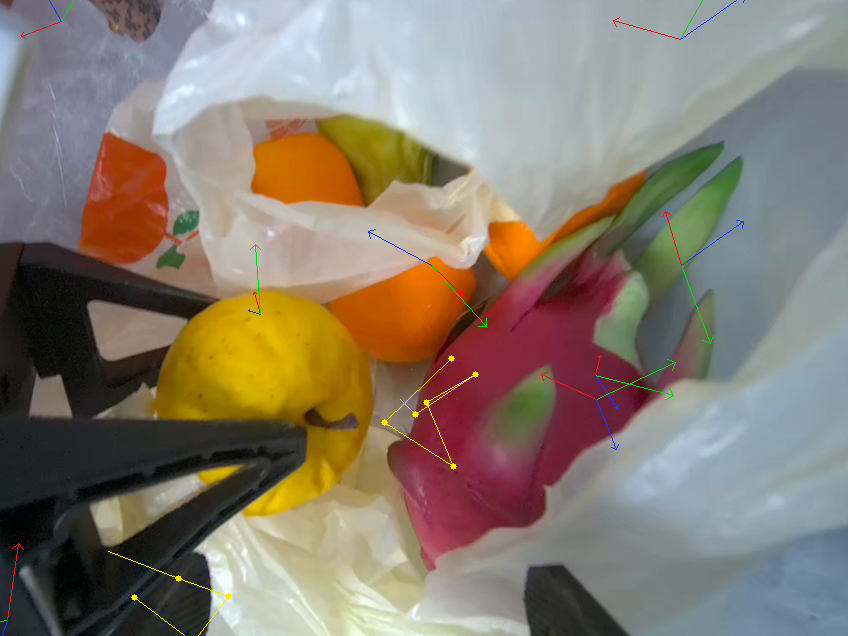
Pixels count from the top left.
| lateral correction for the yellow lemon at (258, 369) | Left: 0.03 metres. |
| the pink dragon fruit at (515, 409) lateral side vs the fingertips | Right. |
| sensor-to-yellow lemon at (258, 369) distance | 0.13 metres. |
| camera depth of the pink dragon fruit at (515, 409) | 0.13 metres. |
